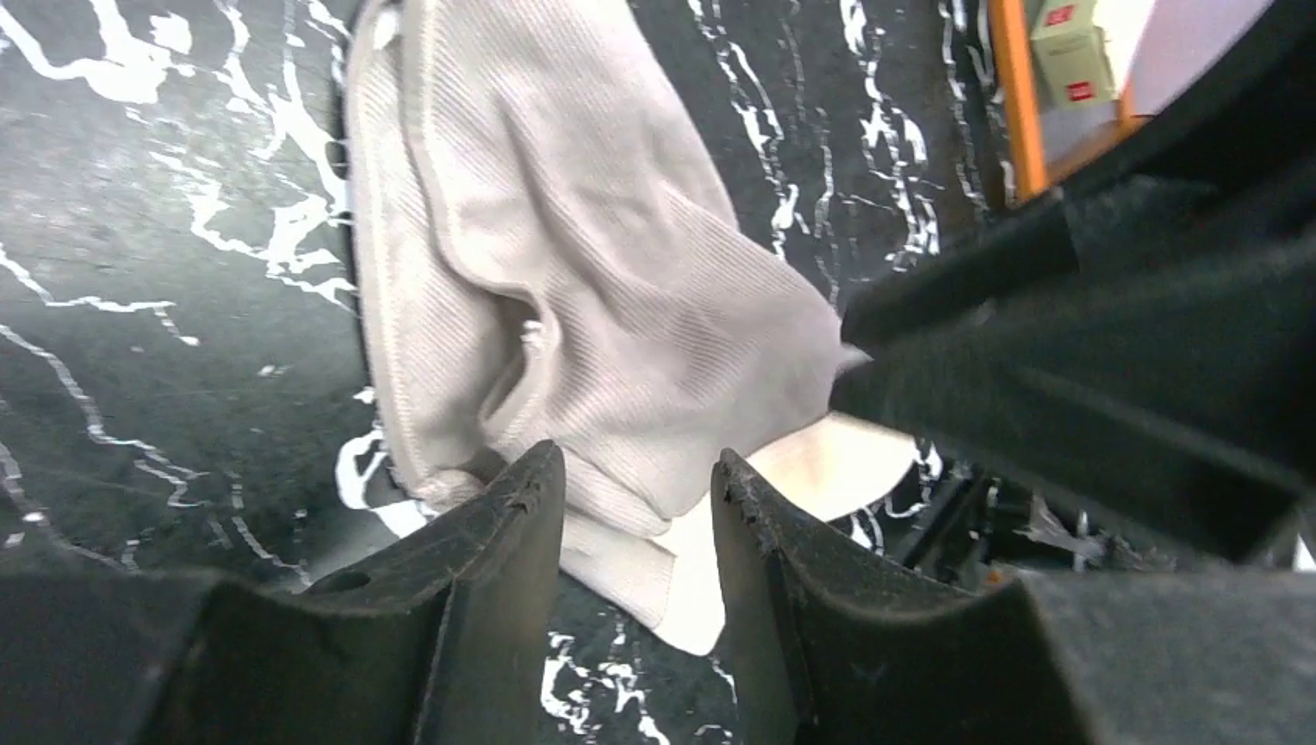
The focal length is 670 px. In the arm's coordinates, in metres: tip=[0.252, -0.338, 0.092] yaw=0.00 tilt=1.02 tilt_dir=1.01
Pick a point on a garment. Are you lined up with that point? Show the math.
Garment: at (582, 318)
Going straight down, the gripper lands at: (494, 427)
Error right in the image ≈ 0.030 m
Error up in the image ≈ 0.032 m
Image right, in the arm's axes = (cos(yaw), sin(yaw)) = (cos(0.00), sin(0.00)) = (1.000, 0.000)
Image up, in the arm's axes = (-sin(yaw), cos(yaw)) = (0.000, 1.000)
Move = error right * image right + error up * image up = 0.030 * (1.000, 0.000) + 0.032 * (0.000, 1.000) = (0.030, 0.032) m
Target = tip + move = (0.252, -0.338) + (0.030, 0.032) = (0.282, -0.306) m
Length of the move = sqrt(0.030^2 + 0.032^2) = 0.044 m
Lined up (within 0.02 m)? 0.044 >= 0.02, so no
